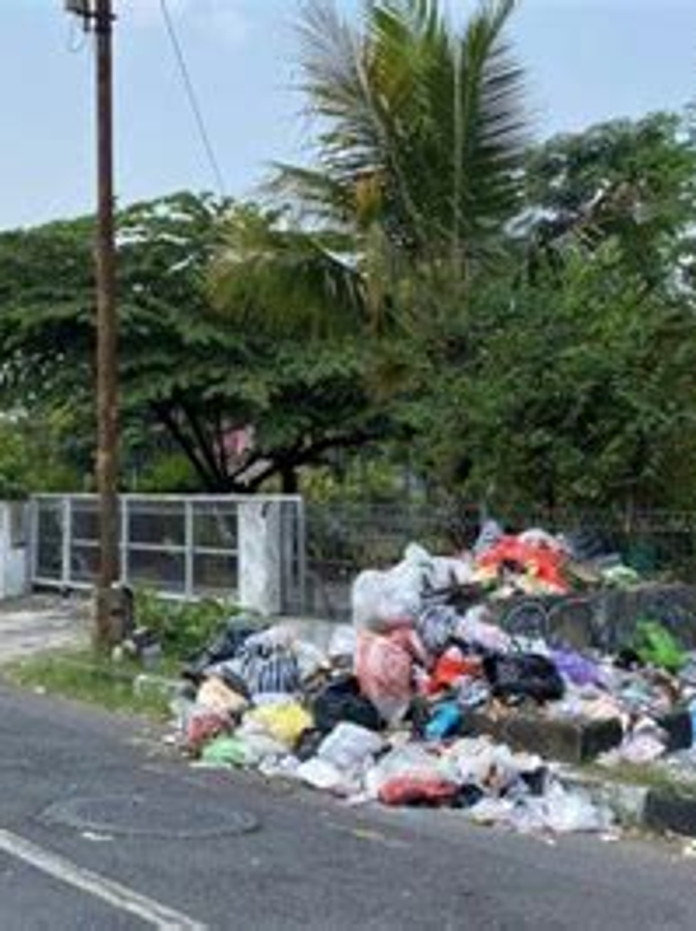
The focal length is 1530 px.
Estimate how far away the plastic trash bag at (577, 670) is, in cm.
1050.8
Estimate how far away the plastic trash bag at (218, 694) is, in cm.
1080.5
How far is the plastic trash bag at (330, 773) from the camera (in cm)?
906.2
